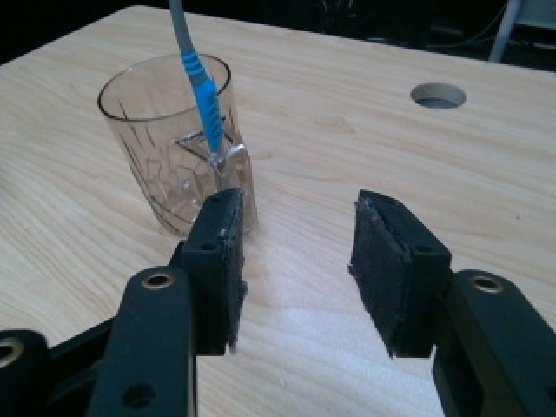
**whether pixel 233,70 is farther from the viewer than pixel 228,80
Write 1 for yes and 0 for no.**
1

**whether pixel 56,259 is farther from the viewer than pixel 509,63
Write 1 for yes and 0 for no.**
0

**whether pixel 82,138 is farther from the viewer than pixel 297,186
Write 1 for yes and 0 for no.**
1

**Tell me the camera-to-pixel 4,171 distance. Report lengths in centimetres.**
roughly 34 cm

